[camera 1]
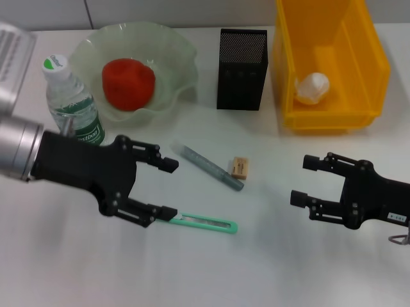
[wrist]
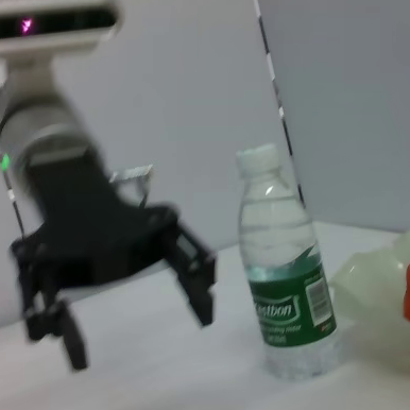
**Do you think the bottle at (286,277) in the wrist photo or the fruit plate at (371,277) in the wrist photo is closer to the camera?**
the bottle

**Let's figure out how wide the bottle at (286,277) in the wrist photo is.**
0.058 metres

